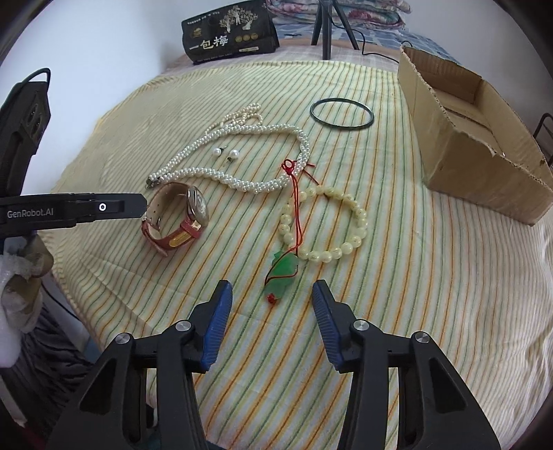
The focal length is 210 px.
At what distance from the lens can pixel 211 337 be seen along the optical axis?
76 mm

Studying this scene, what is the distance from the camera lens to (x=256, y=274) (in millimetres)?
134

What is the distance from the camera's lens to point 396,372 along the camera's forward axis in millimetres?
88

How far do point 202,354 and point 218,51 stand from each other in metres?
0.580

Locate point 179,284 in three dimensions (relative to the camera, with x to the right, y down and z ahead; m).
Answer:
(-0.066, 0.039, 0.139)

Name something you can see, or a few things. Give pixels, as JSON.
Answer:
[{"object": "dark bangle", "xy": [342, 114]}, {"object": "black printed bag", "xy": [229, 39]}, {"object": "cream bead bracelet", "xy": [324, 221]}, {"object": "open cardboard box", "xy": [484, 138]}, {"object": "red-strap watch", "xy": [178, 218]}, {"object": "twisted pearl necklace", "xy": [240, 183]}]

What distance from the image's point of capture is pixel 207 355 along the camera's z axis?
0.218ft

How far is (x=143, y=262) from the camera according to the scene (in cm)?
15.3

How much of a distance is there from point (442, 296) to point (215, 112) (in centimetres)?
30.2

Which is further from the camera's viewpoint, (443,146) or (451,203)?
(451,203)

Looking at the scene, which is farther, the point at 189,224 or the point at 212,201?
the point at 212,201

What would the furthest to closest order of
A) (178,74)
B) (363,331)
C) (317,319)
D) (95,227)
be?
1. (178,74)
2. (95,227)
3. (317,319)
4. (363,331)

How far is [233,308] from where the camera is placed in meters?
0.125

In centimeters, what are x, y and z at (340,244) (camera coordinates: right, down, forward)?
(4.5, 0.9, 13.5)

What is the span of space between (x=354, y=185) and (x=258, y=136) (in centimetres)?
10.6

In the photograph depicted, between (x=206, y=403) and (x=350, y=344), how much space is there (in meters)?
0.099

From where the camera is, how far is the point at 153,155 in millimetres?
222

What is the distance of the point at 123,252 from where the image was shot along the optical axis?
16.2cm
